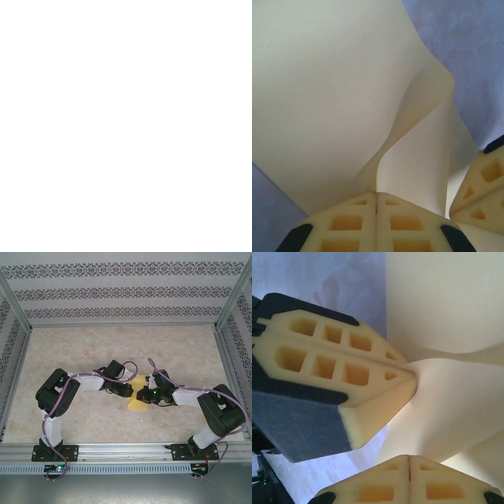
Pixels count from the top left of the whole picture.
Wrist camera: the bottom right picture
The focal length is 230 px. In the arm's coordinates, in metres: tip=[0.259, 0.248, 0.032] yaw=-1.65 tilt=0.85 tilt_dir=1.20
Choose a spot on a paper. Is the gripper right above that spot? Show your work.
Paper: at (490, 300)
Going straight down, the gripper lands at: (442, 449)
Gap right in the image ≈ 0.018 m
Gap up in the image ≈ 0.064 m
Image right, in the arm's axes = (cos(yaw), sin(yaw)) = (cos(-1.65), sin(-1.65)) = (-0.079, -0.997)
Image up, in the arm's axes = (-sin(yaw), cos(yaw)) = (0.997, -0.079)
Move = gap right × image right + gap up × image up = 0.018 × (-0.079, -0.997) + 0.064 × (0.997, -0.079) = (0.062, -0.023) m
Target = tip + move = (0.259, 0.248) + (0.062, -0.023) = (0.321, 0.225) m
Length of the move = √(0.062² + (-0.023)²) = 0.066 m
Lined up (within 0.02 m)? 0.066 ≥ 0.02, so no
